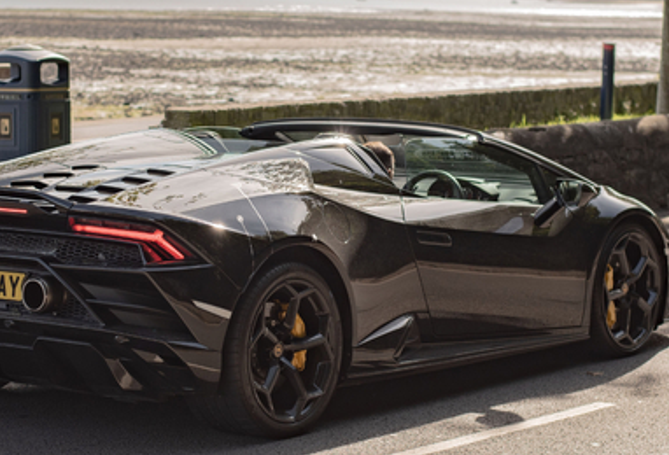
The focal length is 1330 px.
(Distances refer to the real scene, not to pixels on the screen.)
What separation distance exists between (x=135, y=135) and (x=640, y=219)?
2.82 metres

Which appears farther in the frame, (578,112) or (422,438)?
(578,112)

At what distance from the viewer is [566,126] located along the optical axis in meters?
12.3

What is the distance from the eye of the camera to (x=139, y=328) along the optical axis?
193 inches

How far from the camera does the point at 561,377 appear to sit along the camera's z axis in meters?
6.71

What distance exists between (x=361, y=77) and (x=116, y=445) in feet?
94.8

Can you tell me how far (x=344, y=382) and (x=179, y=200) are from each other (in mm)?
1136

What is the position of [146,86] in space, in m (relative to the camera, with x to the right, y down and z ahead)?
(-4.17, -3.12, 29.23)

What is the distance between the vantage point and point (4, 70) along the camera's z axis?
1160 centimetres

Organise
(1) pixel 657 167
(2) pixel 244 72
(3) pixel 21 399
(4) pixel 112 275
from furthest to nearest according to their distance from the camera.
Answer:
1. (2) pixel 244 72
2. (1) pixel 657 167
3. (3) pixel 21 399
4. (4) pixel 112 275

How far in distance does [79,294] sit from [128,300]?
7.6 inches

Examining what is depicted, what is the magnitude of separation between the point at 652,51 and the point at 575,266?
47.8 metres

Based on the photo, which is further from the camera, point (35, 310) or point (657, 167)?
point (657, 167)

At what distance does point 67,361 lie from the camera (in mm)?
4958

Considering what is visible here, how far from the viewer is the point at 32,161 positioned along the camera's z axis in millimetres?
5760

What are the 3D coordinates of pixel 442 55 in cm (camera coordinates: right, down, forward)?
(376, -602, 4643)

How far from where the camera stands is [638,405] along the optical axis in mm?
6097

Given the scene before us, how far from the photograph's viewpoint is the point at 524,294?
6.50 meters

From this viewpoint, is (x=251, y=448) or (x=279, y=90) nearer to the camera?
(x=251, y=448)

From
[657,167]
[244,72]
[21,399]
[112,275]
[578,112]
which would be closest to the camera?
[112,275]

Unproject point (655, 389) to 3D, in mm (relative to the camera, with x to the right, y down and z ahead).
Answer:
(1520, 766, 6409)

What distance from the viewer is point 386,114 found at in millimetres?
14910

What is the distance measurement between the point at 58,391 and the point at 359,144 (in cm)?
182
